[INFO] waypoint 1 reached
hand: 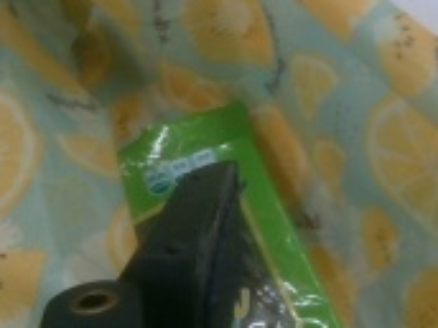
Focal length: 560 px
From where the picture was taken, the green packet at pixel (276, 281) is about 19.3 centimetres away.
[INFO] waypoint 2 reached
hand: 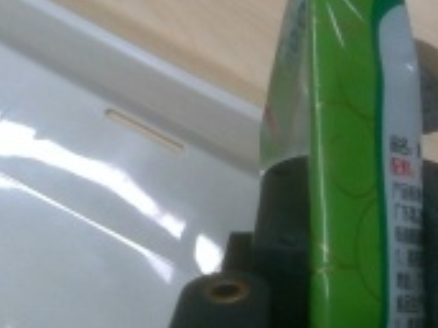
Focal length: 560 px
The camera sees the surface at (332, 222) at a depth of 7.8 centimetres.
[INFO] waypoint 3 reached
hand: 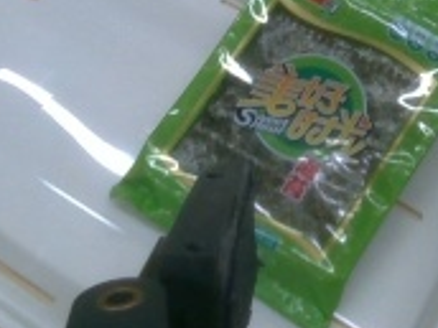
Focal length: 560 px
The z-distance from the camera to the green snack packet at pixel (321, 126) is 24.3 centimetres.
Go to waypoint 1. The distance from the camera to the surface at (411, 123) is 15.7 centimetres.
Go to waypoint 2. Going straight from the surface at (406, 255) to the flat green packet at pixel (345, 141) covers 1.9 centimetres.
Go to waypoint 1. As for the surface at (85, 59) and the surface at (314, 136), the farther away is the surface at (85, 59).
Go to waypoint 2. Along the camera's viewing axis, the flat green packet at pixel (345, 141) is 8.0 centimetres out.
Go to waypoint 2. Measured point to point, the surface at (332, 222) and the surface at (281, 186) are 1.7 centimetres apart.
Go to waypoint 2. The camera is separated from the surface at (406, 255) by 7.9 centimetres.
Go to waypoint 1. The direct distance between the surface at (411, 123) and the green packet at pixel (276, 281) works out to 7.4 centimetres.
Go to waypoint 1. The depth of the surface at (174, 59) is 22.7 centimetres.
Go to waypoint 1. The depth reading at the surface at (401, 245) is 17.9 centimetres.
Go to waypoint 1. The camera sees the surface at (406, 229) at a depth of 17.5 centimetres.
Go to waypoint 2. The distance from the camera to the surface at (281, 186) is 9.3 centimetres.
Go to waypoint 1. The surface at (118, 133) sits 24.6 centimetres from the camera.
